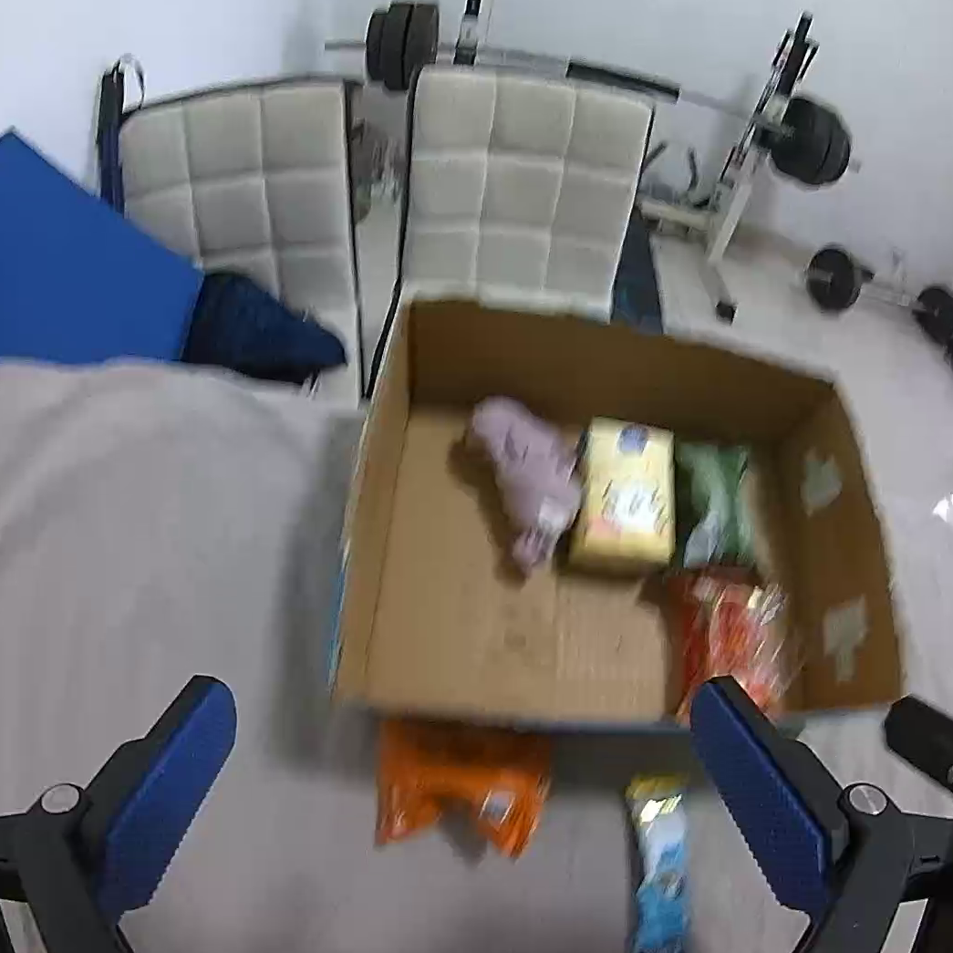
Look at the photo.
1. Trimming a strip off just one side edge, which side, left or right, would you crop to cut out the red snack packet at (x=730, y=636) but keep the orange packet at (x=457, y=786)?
Right.
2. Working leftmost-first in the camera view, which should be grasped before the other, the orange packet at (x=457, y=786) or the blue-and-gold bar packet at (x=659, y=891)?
The orange packet.
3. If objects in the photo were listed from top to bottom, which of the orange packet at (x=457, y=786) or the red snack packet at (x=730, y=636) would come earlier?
The red snack packet.
